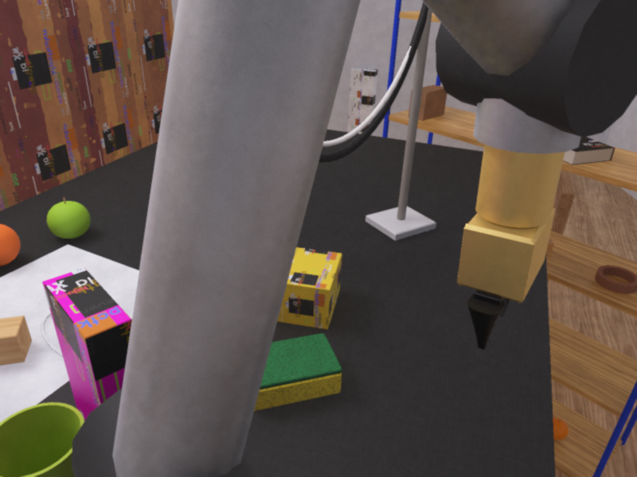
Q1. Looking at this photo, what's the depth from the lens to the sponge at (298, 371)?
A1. It's 21.6 inches away.

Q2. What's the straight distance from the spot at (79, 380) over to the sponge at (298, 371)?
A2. roughly 8.6 inches

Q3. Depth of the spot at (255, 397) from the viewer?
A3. 11.9 inches.

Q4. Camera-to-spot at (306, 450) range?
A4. Looks like 19.8 inches.

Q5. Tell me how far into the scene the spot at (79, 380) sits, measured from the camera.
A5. It's 18.1 inches away.

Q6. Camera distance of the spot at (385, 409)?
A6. The camera is 21.8 inches from the spot at (385, 409).

